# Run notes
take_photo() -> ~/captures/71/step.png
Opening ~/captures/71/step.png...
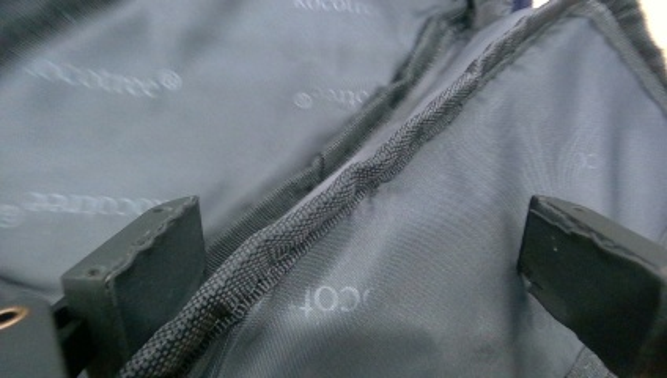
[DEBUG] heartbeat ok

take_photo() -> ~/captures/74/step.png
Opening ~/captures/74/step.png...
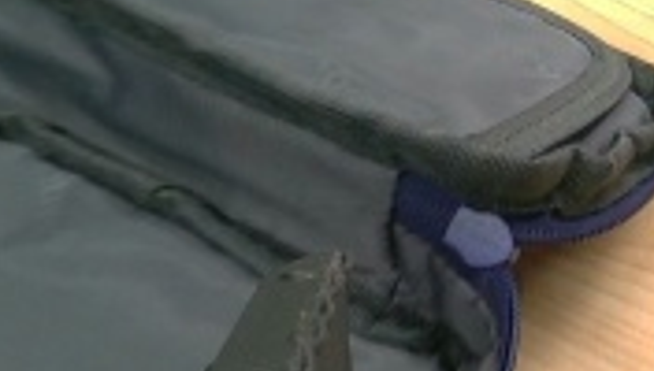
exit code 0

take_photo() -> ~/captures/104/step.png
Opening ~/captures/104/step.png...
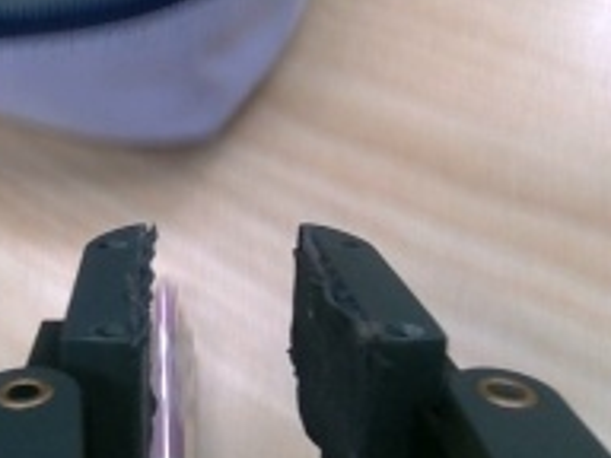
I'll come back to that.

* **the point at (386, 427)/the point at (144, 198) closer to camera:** The point at (386, 427)
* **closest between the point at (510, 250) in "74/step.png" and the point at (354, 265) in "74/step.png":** The point at (510, 250) in "74/step.png"
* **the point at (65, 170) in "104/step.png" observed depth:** 0.17m
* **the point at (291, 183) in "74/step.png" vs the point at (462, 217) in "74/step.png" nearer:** The point at (462, 217) in "74/step.png"
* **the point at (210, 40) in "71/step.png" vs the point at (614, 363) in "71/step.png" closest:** The point at (614, 363) in "71/step.png"
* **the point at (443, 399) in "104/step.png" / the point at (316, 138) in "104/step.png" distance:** 0.10m
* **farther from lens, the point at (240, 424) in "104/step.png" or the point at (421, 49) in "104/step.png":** The point at (421, 49) in "104/step.png"
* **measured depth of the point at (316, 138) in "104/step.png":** 0.17m
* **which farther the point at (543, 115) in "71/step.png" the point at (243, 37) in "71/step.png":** The point at (243, 37) in "71/step.png"
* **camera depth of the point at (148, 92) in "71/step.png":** 0.13m
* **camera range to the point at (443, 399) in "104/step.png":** 0.08m
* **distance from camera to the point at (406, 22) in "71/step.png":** 0.16m
